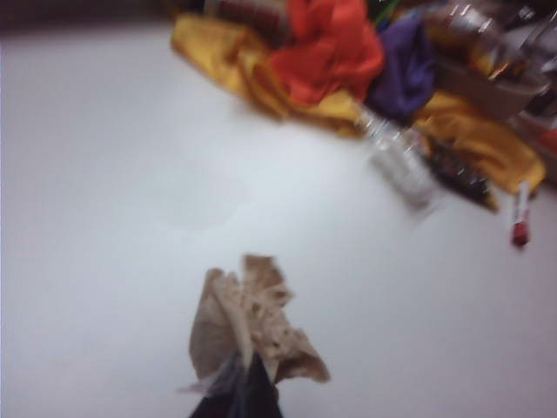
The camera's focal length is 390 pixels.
Q: i need the depth for the spot at (355, 144)
A) 892 millimetres
B) 486 millimetres
C) 1635 millimetres
A: B) 486 millimetres
Q: Is the spot at (298, 23) set back farther from the camera than the spot at (463, 364)?
A) Yes
B) No
A: A) Yes
Q: Estimate the camera's range to the spot at (412, 148).
A) 235 millimetres
B) 1726 millimetres
C) 888 millimetres
D) 457 millimetres
A: D) 457 millimetres
Q: Which one is closer up, the spot at (338, 337) or the spot at (507, 156)?
A) the spot at (338, 337)
B) the spot at (507, 156)
A: A) the spot at (338, 337)
